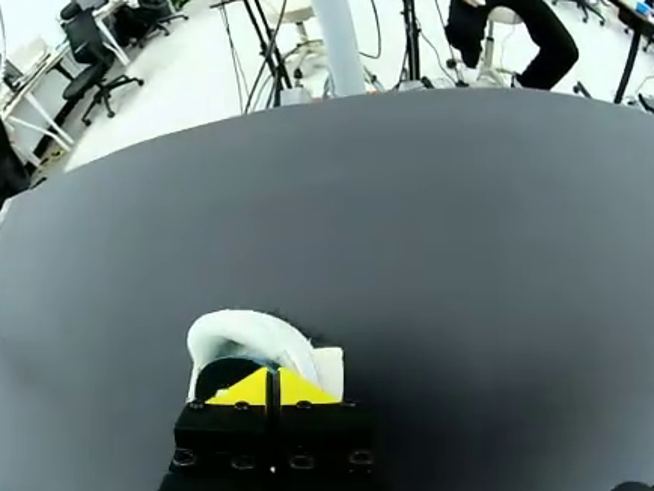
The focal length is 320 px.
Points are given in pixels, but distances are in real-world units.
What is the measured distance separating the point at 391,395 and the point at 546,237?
0.20m

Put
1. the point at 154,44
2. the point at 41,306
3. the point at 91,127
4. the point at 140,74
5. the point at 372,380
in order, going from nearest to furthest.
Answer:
the point at 372,380 → the point at 41,306 → the point at 91,127 → the point at 140,74 → the point at 154,44

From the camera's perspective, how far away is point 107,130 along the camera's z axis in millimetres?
1985

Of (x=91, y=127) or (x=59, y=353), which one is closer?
(x=59, y=353)

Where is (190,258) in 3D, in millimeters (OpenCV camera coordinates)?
(-141, 13, 309)

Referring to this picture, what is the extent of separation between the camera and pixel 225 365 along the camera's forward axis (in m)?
0.14

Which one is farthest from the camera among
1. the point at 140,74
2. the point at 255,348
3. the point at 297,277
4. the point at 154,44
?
the point at 154,44

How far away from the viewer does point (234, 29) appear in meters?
2.31

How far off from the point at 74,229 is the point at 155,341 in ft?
0.89

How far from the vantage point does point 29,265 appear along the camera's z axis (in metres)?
0.37

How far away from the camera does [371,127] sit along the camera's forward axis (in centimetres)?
34.8

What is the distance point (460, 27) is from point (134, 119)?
2.20m

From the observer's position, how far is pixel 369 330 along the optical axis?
0.812ft

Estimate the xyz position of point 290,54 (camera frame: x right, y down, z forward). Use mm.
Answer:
(-187, -1194, 1731)

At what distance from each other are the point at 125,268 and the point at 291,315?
0.707 feet

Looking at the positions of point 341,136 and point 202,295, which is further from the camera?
point 341,136

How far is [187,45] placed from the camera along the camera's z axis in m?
2.42

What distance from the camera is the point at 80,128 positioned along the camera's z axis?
2184 millimetres

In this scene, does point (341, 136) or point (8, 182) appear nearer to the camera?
point (341, 136)

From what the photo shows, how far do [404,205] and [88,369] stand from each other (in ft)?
1.26

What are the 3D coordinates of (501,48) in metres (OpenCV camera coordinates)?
(1.201, -1.257, 1.563)

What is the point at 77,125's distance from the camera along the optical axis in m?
2.25

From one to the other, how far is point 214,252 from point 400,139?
0.765 ft
